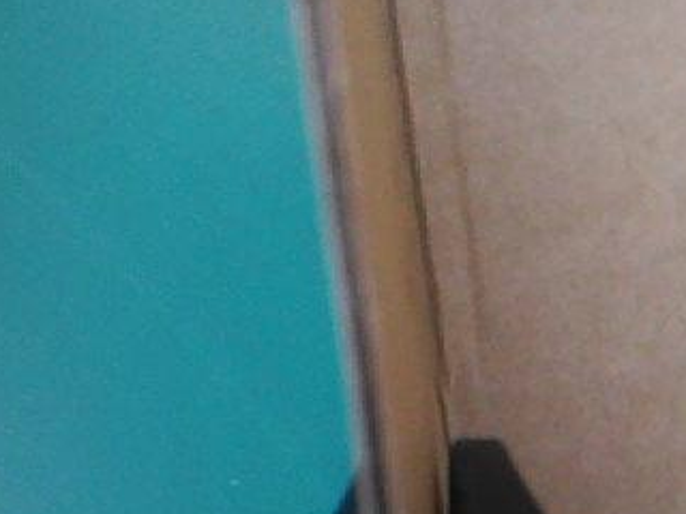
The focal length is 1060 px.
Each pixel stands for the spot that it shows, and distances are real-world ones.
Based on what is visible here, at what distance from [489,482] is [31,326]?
28.5 cm

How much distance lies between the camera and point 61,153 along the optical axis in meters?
0.330

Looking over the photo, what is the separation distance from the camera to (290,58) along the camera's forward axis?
27.5 centimetres

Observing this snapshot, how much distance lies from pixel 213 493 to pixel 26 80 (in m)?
0.139

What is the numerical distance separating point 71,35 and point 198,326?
0.092 metres

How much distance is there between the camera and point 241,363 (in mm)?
317

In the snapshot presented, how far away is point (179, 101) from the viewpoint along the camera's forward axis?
0.984 ft

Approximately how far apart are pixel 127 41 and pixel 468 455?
0.221 metres

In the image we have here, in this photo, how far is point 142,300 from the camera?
13.07 inches

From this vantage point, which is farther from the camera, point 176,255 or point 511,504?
point 176,255

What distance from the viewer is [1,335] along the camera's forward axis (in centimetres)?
37.3

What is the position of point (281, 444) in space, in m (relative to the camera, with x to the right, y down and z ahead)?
(-0.018, 0.056, 0.317)

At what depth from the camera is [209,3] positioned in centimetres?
28.4

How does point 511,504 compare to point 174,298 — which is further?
point 174,298

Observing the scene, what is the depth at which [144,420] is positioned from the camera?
34.8 cm

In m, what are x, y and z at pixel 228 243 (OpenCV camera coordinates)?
(-0.033, -0.004, 0.306)
